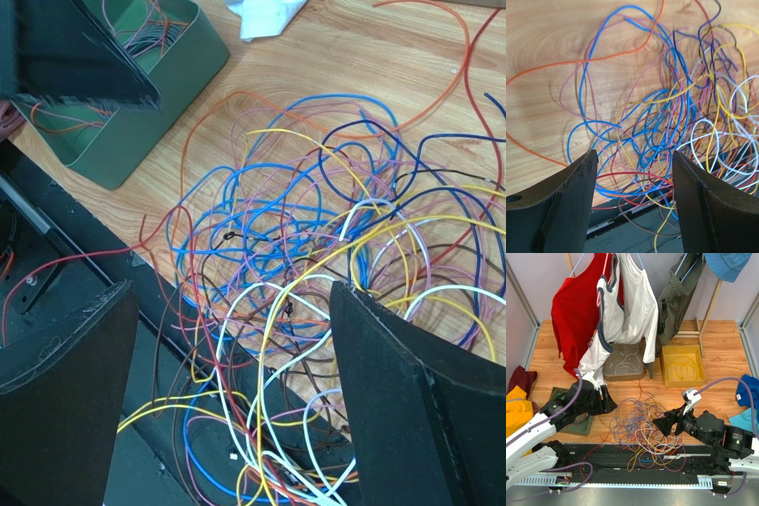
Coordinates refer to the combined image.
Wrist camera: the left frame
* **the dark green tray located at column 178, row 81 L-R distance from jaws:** 1.9 in to the left.
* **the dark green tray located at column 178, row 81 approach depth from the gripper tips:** 11.6 in.
